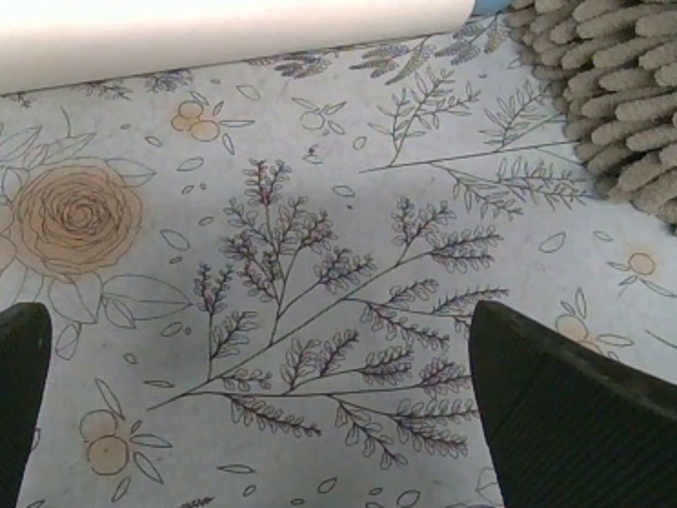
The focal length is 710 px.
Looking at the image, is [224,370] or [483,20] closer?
[224,370]

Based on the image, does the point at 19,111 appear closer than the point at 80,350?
No

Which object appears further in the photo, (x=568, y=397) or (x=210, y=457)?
(x=210, y=457)

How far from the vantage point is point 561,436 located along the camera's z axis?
108 millimetres

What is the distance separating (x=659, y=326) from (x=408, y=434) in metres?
0.09

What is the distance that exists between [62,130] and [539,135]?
154mm

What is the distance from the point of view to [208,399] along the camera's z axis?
0.18 meters

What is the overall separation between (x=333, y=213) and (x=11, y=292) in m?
0.10

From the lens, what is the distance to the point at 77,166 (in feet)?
0.67

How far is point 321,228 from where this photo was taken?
8.31 inches

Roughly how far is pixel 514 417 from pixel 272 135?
0.414ft

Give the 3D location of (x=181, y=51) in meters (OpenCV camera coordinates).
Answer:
(-0.048, -0.062, 0.210)

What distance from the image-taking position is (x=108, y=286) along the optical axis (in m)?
0.19

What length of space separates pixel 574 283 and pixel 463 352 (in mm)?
44

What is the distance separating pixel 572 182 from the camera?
0.773ft

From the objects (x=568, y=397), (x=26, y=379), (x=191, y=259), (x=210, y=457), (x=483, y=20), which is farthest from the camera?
(x=483, y=20)

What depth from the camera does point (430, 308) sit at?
0.21 metres

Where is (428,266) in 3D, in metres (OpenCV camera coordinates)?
(0.026, 0.004, 0.212)

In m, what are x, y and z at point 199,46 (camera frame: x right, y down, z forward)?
(-0.042, -0.063, 0.210)

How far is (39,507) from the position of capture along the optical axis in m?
0.16

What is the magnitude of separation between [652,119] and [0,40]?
0.611 feet

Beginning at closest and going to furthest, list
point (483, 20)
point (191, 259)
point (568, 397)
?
point (568, 397) → point (191, 259) → point (483, 20)

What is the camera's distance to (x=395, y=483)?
18.3 centimetres
